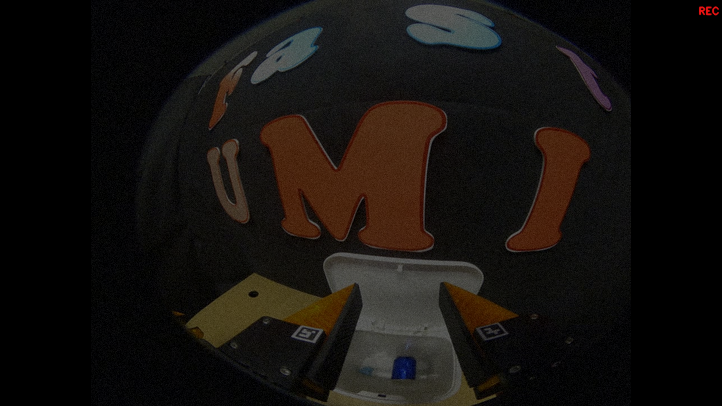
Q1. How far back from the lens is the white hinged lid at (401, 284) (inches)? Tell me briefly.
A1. I'd say 7.1 inches.

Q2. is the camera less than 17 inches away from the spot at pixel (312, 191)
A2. yes

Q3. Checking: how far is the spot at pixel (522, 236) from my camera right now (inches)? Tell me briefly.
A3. 9.2 inches or so.

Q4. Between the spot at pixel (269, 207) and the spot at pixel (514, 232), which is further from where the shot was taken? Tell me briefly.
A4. The spot at pixel (269, 207), I'd say.

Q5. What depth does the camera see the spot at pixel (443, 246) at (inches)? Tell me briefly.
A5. About 11.9 inches.

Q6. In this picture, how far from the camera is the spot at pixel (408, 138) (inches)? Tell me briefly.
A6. Somewhere near 9.4 inches.

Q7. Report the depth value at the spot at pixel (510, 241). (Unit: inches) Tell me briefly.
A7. It's 9.8 inches away.

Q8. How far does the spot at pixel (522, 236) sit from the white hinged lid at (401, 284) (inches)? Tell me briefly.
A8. roughly 10.5 inches

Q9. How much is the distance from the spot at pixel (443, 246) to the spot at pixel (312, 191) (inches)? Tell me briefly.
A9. Best guess: 10.7 inches.

